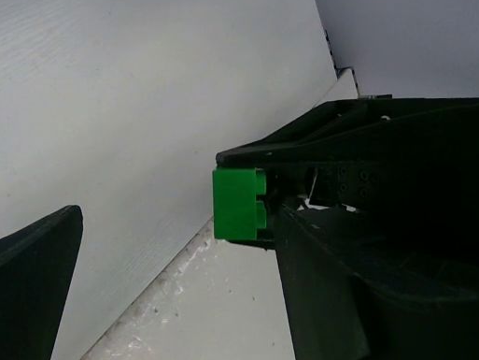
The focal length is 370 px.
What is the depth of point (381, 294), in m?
0.07
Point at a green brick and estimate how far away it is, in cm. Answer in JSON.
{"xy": [241, 214], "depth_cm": 16.2}
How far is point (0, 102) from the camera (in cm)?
32.7
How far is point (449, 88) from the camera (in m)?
0.63
